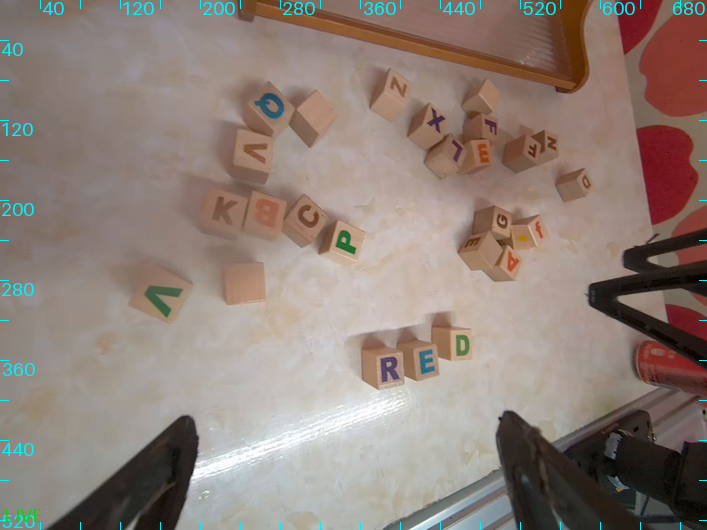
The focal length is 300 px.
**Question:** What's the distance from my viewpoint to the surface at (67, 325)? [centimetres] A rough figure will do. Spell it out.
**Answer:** twenty centimetres

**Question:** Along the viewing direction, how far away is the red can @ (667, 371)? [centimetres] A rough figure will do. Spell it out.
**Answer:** forty-six centimetres

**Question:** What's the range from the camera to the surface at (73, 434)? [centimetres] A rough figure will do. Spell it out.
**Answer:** twenty centimetres

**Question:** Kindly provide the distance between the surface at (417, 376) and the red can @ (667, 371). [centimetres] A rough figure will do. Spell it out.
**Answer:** forty-four centimetres

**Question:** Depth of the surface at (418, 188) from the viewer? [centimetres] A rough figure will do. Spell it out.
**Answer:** thirty-four centimetres

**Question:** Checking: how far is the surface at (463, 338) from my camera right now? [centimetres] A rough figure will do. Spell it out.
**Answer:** thirty-two centimetres

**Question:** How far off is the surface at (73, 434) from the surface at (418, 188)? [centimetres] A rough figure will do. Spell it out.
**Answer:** thirty-six centimetres

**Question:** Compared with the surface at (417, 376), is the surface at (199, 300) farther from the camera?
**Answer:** no

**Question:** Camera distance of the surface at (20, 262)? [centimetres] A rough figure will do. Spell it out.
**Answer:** nineteen centimetres

